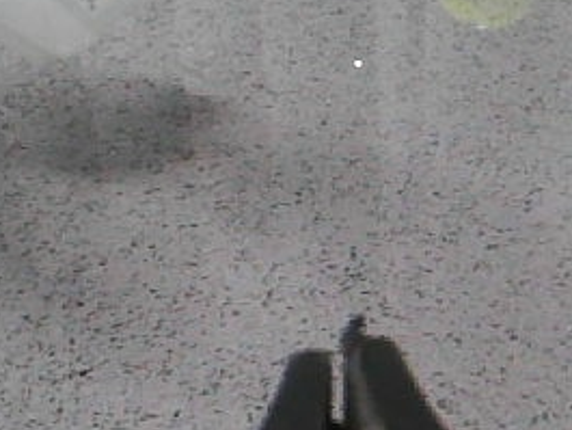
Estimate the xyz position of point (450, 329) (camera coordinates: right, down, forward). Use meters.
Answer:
(0.057, 0.039, 0.370)

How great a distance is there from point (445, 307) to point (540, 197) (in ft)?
0.25

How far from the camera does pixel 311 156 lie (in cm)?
45.3

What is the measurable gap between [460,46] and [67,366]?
10.30 inches

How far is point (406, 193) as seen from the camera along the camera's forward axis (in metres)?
0.43

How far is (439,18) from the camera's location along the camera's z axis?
21.46 inches

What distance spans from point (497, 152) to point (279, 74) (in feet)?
0.38

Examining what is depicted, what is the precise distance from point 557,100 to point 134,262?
209 millimetres

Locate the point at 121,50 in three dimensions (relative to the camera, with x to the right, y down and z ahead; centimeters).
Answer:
(-8.2, -8.2, 52.9)

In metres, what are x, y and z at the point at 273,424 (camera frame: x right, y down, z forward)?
(-0.001, 0.018, 0.096)

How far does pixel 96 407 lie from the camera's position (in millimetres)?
351

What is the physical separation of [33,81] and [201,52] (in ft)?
0.27

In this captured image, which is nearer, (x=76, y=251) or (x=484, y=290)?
(x=484, y=290)

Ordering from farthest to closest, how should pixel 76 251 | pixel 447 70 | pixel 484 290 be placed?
pixel 447 70, pixel 76 251, pixel 484 290

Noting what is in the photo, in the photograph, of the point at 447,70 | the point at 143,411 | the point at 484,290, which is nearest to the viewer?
the point at 143,411

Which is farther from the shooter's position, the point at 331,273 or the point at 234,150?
the point at 234,150

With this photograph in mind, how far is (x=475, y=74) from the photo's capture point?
500mm

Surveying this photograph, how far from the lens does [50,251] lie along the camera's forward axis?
410 millimetres

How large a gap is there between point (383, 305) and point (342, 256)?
30mm

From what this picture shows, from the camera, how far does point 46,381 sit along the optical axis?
0.36 metres

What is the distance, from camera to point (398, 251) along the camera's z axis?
15.84 inches

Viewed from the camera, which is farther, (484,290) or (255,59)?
(255,59)

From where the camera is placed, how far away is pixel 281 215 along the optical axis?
1.386 ft
